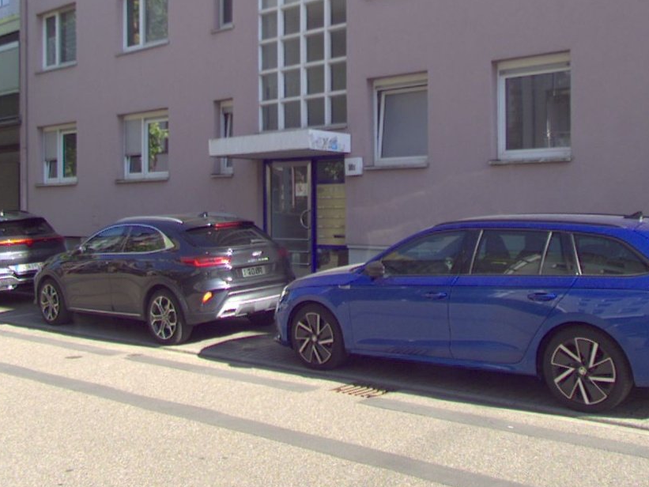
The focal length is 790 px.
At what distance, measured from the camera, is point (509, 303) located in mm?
6460

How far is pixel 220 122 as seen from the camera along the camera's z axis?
49.8 ft

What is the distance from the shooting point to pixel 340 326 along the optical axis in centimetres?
760

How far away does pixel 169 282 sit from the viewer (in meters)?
9.14

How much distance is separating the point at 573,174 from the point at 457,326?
4.72 meters

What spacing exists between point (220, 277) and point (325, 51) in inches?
319

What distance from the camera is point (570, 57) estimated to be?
10.8 meters

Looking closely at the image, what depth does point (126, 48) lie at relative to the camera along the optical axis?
17178mm

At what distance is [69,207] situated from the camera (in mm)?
18379

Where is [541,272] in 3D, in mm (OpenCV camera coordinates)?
(1736, 219, 6444)

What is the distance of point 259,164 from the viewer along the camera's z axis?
14.4 m

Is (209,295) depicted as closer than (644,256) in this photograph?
No

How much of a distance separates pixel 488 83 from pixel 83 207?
10.4 meters

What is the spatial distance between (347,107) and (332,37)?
3.98 ft

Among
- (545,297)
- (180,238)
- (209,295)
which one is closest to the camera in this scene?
(545,297)

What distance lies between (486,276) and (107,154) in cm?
1251

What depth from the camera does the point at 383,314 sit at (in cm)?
725

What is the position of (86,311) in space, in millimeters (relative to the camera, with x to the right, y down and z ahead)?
(-3219, 878, 10591)

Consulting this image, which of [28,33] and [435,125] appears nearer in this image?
[435,125]

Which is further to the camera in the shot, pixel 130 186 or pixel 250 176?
pixel 130 186

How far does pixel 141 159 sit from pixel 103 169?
1.19 m

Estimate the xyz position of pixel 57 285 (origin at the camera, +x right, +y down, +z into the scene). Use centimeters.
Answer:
(-376, 57, 1098)

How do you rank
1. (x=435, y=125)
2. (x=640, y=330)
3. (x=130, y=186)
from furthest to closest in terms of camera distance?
(x=130, y=186), (x=435, y=125), (x=640, y=330)
